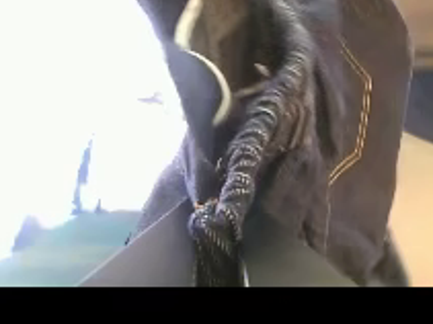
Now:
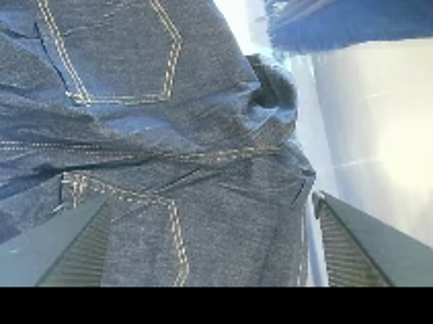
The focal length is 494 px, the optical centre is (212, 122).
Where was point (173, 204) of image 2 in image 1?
out of view
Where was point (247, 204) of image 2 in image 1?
out of view
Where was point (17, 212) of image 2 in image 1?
out of view
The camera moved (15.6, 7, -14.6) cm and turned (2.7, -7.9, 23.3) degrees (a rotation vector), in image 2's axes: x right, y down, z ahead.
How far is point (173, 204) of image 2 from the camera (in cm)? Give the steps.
In image 1: out of view, so can't triangulate
Depth by eye ~ 44.2 cm
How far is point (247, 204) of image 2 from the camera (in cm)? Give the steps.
In image 1: out of view, so can't triangulate
Depth by eye ~ 47.4 cm
